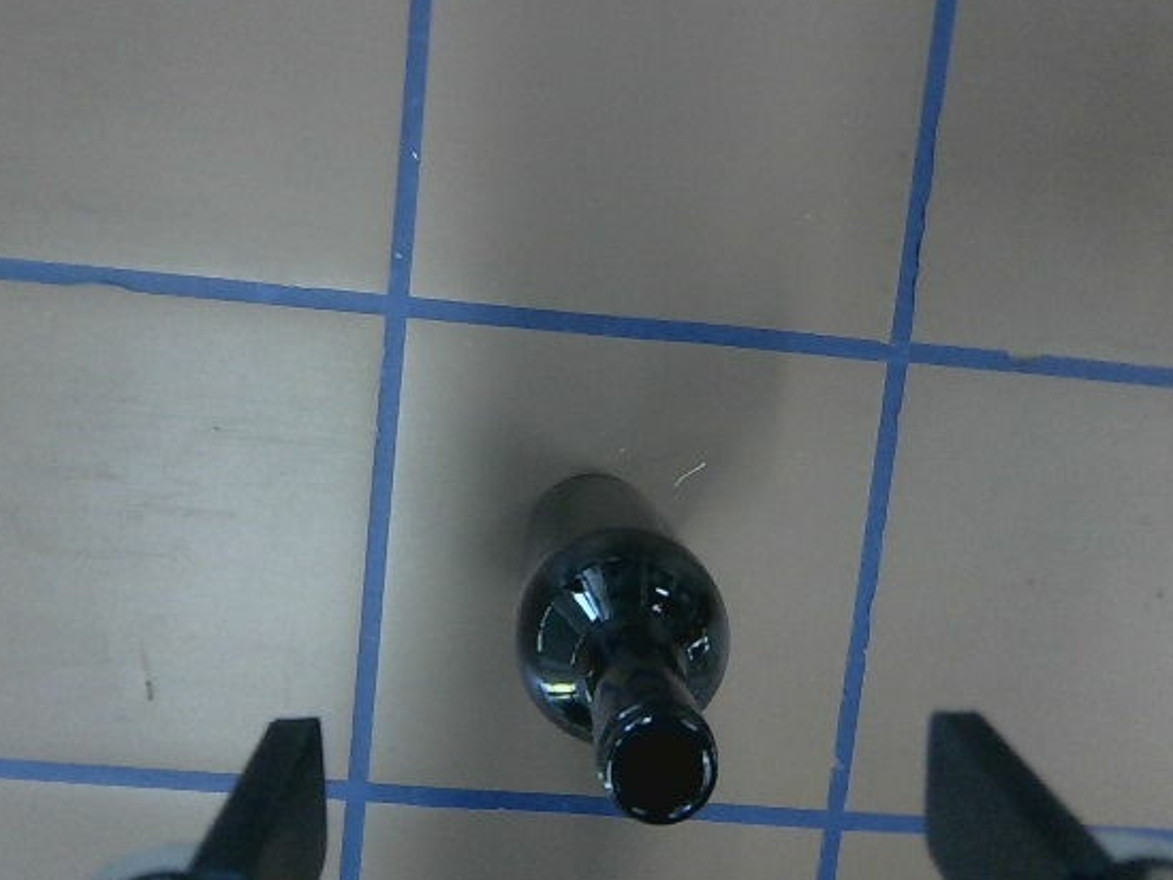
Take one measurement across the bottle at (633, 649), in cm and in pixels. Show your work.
Real size ≈ 6.9 cm
Endpoints: (518, 639), (724, 657)
Size in the image = √((724 - 518)² + (657 - 639)²) = 207 px
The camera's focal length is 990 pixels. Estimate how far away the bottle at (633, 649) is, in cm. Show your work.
Depth = focal length × real size / size in the image = 990 × 6.9 / 207 = 33.0 cm
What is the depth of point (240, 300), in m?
0.46
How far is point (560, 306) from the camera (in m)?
0.46
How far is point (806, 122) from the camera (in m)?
0.46
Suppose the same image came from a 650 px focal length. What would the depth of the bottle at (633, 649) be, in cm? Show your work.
Depth = focal length × real size / size in the image = 650 × 6.9 / 207 = 21.7 cm
